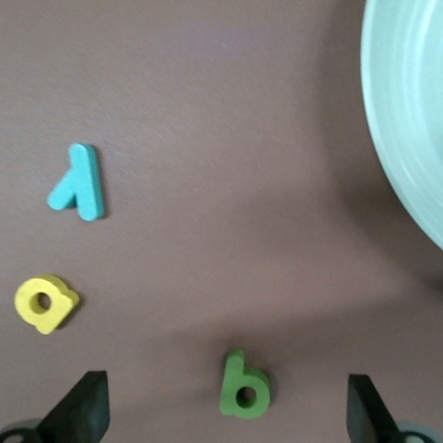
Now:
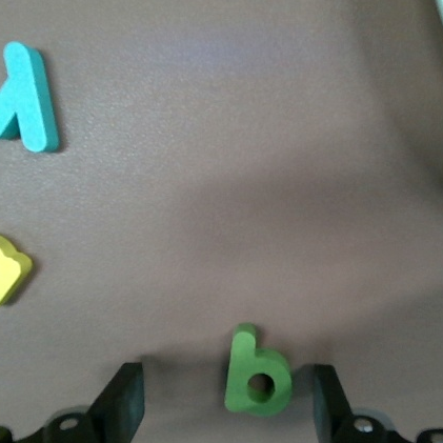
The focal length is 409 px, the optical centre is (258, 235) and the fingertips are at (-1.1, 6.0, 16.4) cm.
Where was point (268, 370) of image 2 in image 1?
[252, 384]
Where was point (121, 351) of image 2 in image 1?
[142, 366]
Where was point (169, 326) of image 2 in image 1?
[178, 348]
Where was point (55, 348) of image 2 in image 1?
[92, 362]
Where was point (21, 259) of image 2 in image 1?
[71, 295]
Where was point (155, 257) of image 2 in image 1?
[169, 295]
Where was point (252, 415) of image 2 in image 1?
[239, 417]
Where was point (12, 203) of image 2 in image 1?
[68, 255]
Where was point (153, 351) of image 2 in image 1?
[164, 365]
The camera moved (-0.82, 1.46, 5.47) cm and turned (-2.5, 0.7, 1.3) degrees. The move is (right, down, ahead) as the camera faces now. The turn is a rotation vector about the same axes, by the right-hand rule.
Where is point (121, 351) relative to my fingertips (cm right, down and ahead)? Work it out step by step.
Match in image 1: (142, 366)
Lens distortion: small
Without the rotation = (142, 366) rotated by (2.5, -0.7, -1.3) degrees = (141, 350)
Parallax in x = 141 - 121 = 20 px
Pixels from centre = 141 - 258 = -117 px
Depth = (focal length * move right - pixels from centre * move ahead) / parallax = (409 * (-0.82) - (-117) * 5.47) / 20 = (-335.38 - (-639.99)) / 20 = 304.61 / 20 = 15.2 cm
Right of the camera = (x - centre x) * depth / focal length = (121 - 258) * 15.2 / 409 = -5.1 cm
Down from the camera = (y - centre y) * depth / focal length = (351 - 235) * 15.2 / 409 = 4.3 cm
From the fingertips = (right, down, depth) - fingertips = (-5.1, 4.3, 15.2) - (-1.1, 6.0, 16.4) = (-4.0, -1.7, -1.2) cm
Would the fingertips close on that exact spot? maybe
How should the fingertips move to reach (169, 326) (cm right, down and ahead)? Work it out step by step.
Match in image 1: (178, 348)
Lens distortion: small
Without the rotation = (178, 348) rotated by (2.5, -0.7, -1.3) degrees = (176, 331)
Parallax in x = 176 - 169 = 7 px, too small to triangulate
Estimated depth ≈ 15.3 cm
Right of the camera = (x - centre x) * depth / focal length = (169 - 258) * 15.3 / 409 = -3.3 cm
Down from the camera = (y - centre y) * depth / focal length = (326 - 235) * 15.3 / 409 = 3.4 cm
From the fingertips = (right, down, depth) - fingertips = (-3.3, 3.4, 15.3) - (-1.1, 6.0, 16.4) = (-2.2, -2.6, -1.1) cm
Would the fingertips close on that exact spot? no
